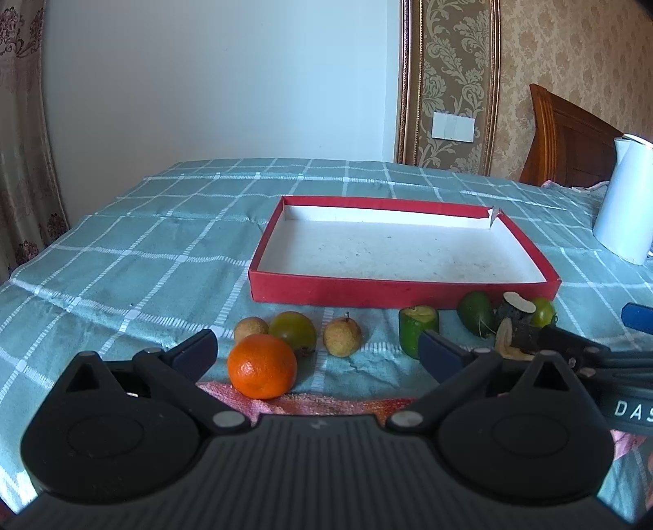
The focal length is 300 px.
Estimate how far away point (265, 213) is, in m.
0.44
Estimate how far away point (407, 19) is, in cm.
68.3
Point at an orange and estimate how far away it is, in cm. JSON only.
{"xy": [261, 365], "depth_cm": 16.7}
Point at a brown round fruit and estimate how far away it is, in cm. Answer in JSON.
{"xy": [255, 323], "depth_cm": 21.8}
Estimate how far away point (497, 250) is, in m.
0.36
